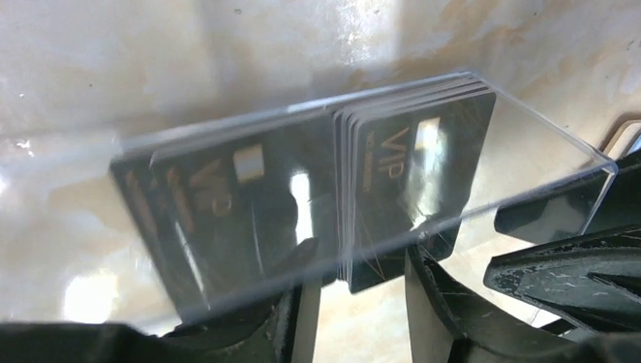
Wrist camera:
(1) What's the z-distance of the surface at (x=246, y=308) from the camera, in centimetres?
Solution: 8.8 centimetres.
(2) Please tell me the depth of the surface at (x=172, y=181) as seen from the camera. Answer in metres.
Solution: 0.132 metres.
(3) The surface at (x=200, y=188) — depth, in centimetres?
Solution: 13.4 centimetres.
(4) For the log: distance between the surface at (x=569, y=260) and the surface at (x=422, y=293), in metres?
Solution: 0.057 metres.
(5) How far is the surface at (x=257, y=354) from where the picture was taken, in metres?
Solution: 0.063 metres.
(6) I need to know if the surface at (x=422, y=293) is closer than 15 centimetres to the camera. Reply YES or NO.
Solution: YES.
